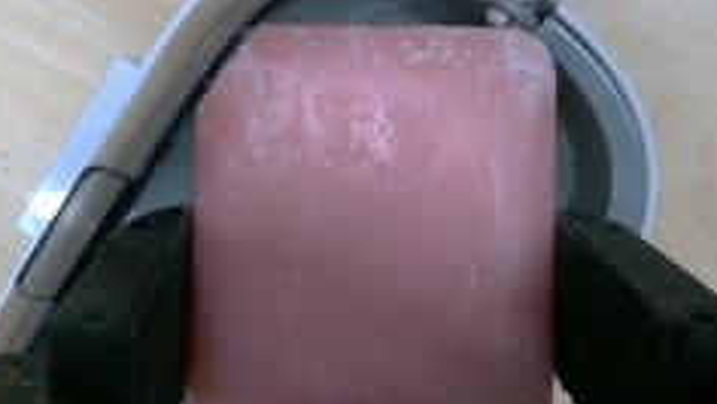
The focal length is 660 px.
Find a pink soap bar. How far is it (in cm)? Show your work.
Pixel: (372, 220)
Endpoints: (193, 289), (551, 295)
Span in pixels = √((551 - 193)² + (295 - 289)²) = 358 px
Real span ≈ 4.5 cm
Distance from the camera = focal length · real span / span in pixels = 660 · 4.5 / 358 = 8.3 cm
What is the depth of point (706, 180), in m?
0.157
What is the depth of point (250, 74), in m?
0.080
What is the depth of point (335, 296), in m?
0.079
